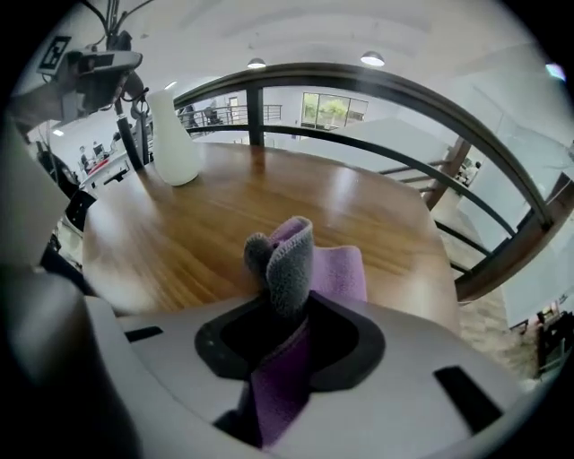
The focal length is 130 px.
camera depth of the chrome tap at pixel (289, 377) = not in frame
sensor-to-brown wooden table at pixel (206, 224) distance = 0.187 m
